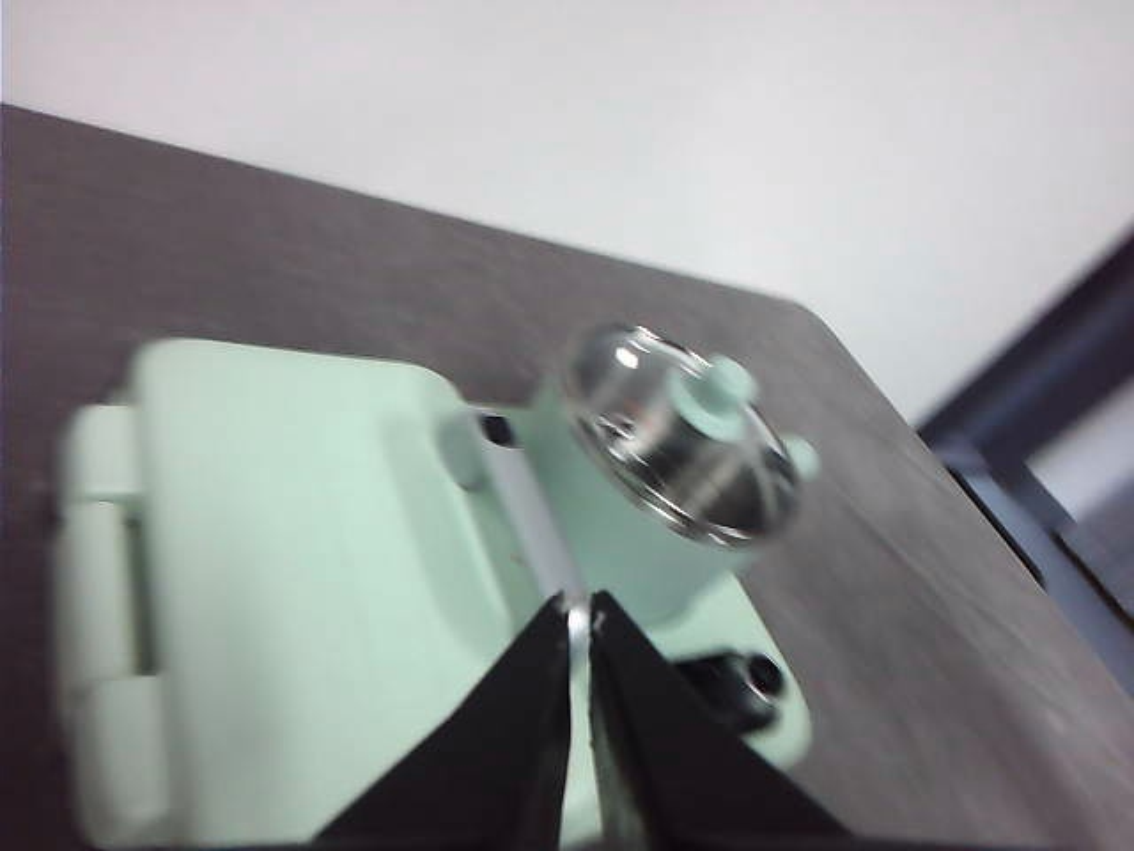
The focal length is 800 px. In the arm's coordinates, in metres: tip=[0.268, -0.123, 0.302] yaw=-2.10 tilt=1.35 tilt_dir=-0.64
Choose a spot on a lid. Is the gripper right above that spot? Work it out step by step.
Lid: pixel (667, 417)
Spot straight below the gripper: below the picture
Offset right in the picture ≈ 0.107 m
Offset up in the picture ≈ 0.271 m
Picture right, in the arm's axes = (cos(yaw), sin(yaw)) = (cos(-2.10), sin(-2.10)) = (-0.505, -0.863)
Picture up, in the arm's axes = (-sin(yaw), cos(yaw)) = (0.863, -0.505)
Move = offset right × picture right + offset up × picture up = 0.107 × (-0.505, -0.863) + 0.271 × (0.863, -0.505) = (0.180, -0.229) m
Goal = tip + move = (0.268, -0.123) + (0.180, -0.229) = (0.448, -0.352) m
Distance to move = √(0.180² + (-0.229)²) = 0.291 m
Lined up (within 0.02 m)? 0.291 ≥ 0.02, so no
